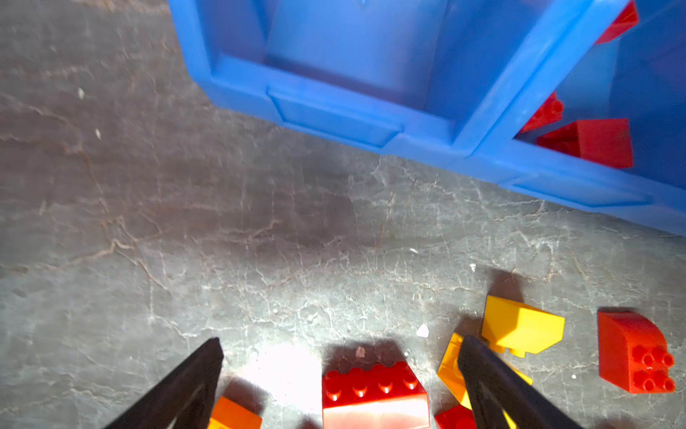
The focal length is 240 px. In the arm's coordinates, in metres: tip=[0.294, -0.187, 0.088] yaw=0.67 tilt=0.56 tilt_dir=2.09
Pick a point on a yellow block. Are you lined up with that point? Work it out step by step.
Yellow block: pixel (520, 328)
Going straight down, the gripper lands at: (327, 298)
Gap right in the picture ≈ 0.122 m
Gap up in the picture ≈ -0.014 m
Picture right, in the arm's axes = (cos(yaw), sin(yaw)) = (cos(0.67), sin(0.67)) = (0.784, 0.621)
Picture up, in the arm's axes = (-sin(yaw), cos(yaw)) = (-0.621, 0.784)
Move = gap right × picture right + gap up × picture up = 0.122 × (0.784, 0.621) + (-0.014) × (-0.621, 0.784) = (0.104, 0.065) m
Goal = tip + move = (0.294, -0.187) + (0.104, 0.065) = (0.398, -0.122) m
Distance to move = √(0.104² + 0.065²) = 0.123 m
Lined up (within 0.02 m)? 0.123 ≥ 0.02, so no
